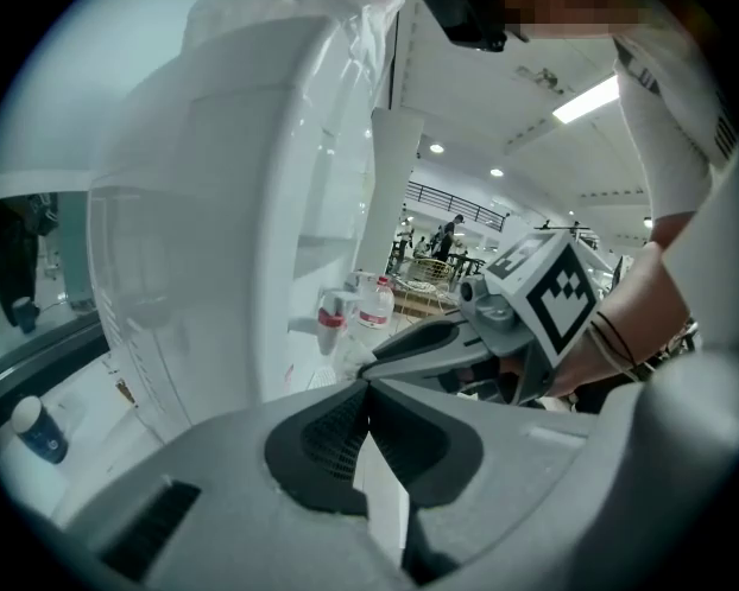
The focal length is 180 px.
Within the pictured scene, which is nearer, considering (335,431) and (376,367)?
(335,431)

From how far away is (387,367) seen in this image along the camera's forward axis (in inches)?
5.02

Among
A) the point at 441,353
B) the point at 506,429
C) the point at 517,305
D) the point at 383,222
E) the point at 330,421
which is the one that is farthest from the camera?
the point at 383,222

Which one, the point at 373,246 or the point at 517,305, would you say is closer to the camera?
the point at 517,305

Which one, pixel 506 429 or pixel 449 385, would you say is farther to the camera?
pixel 449 385

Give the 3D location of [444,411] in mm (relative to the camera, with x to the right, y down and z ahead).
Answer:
(32, 49, 66)

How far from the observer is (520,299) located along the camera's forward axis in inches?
3.52

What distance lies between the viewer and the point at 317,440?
6.2 cm

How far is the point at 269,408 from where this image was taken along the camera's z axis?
0.215 feet

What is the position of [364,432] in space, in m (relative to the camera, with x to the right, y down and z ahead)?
(-0.003, 0.086, 0.096)

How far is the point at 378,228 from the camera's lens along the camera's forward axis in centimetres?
141.7

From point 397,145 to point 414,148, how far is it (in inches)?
5.42

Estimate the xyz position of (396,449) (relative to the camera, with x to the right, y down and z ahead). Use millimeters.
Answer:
(14, 80, 76)

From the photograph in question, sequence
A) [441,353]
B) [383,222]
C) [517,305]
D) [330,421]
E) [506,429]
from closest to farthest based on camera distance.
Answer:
[506,429], [330,421], [517,305], [441,353], [383,222]

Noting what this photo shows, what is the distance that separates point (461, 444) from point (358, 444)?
0.239 ft

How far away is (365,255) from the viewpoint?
4.874 feet

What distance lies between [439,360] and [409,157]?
5.328ft

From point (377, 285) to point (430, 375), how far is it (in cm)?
131.4

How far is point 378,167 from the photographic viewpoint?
1.271 m

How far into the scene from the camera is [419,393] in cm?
8.5

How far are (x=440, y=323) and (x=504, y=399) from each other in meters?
0.085

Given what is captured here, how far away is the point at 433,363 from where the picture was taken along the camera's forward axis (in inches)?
4.40

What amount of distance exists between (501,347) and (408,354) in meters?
0.066
